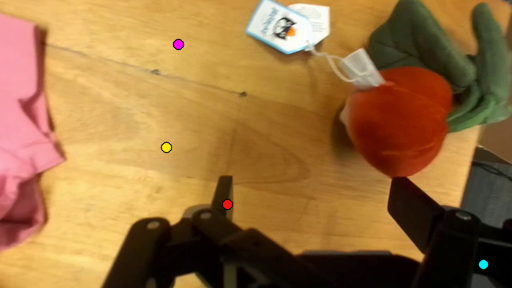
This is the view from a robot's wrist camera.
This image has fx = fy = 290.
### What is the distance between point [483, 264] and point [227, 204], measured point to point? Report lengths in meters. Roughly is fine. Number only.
0.10

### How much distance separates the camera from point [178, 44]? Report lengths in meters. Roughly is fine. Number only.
0.22

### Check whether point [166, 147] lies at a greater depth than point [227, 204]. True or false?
True.

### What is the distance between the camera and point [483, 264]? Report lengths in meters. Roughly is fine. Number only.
0.11

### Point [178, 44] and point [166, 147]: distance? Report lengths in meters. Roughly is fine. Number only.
0.08

